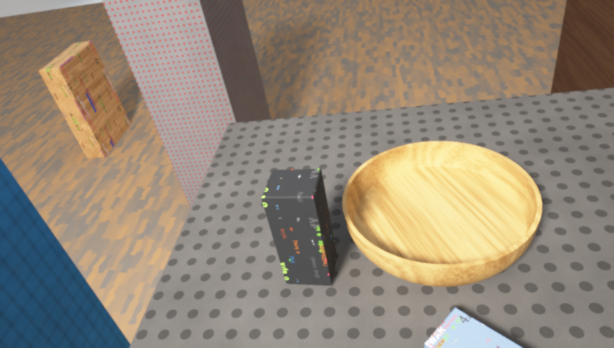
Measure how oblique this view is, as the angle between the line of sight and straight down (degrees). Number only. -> 53
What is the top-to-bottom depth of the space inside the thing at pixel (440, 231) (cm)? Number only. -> 2
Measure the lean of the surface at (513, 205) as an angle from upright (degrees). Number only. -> 90
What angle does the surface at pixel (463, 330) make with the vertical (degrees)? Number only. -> 90
